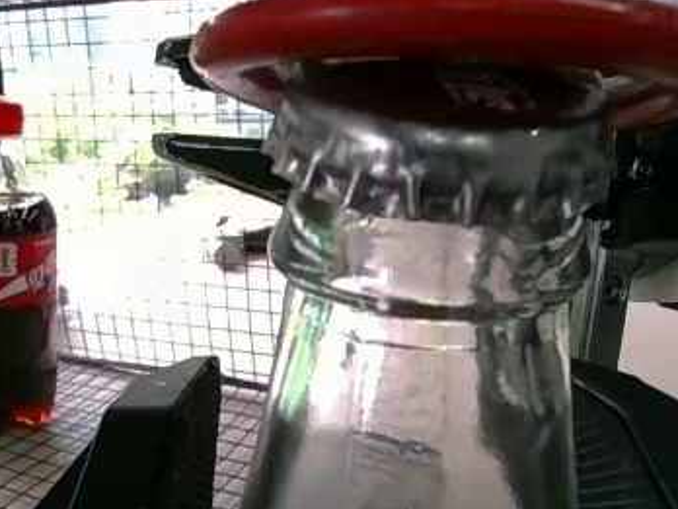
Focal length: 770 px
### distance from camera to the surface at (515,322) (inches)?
Relative to the camera, the surface at (515,322) sits at a depth of 2.9 in.

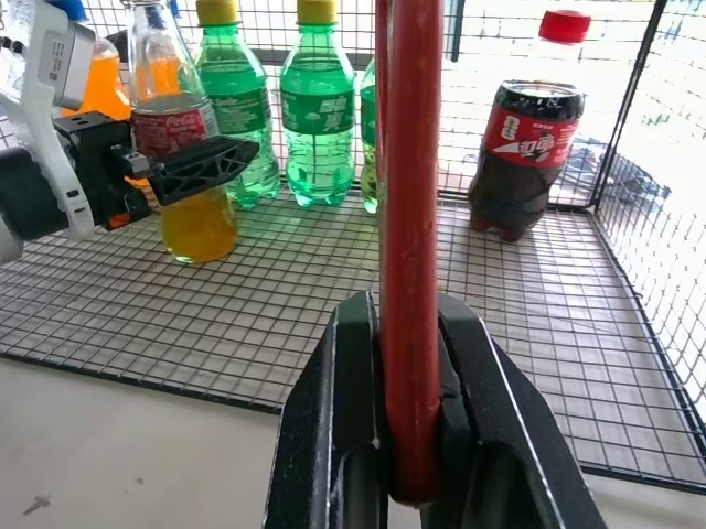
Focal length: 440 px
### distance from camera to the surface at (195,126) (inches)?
Relative to the camera, the surface at (195,126) sits at a depth of 10.8 in.

